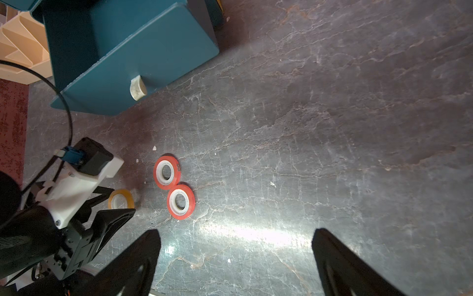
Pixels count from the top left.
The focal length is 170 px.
How much left-right adjustment before the fingers are lined up with the smaller roll at column 120, row 196? Reply in plain English.
Answer:
My estimate is 204mm left.
What is the distance between the camera and the smaller roll at column 120, row 196? Reply in plain English.
Answer:
Looks like 298mm.
